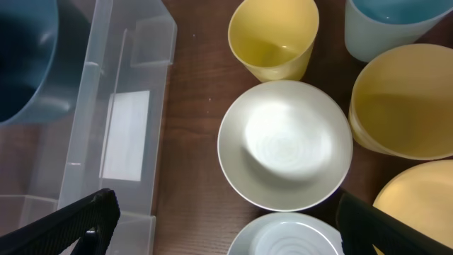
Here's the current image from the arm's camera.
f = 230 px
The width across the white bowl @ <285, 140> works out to 12 cm.
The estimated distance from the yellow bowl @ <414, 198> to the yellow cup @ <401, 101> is 9 cm.
